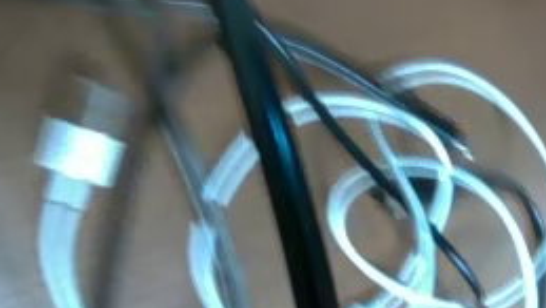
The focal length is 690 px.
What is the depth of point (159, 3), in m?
0.208
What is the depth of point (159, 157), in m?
0.208
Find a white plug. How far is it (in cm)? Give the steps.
Position in the image: (85, 148)
Edge pixels: (59, 201), (102, 85)
Apparent size = sqrt((102 - 59)^2 + (201 - 85)^2) = 124 px
Actual size: about 3.5 cm
Depth = focal length * actual size / apparent size = 690 * 3.5 / 124 = 19.5 cm
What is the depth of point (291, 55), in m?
0.235
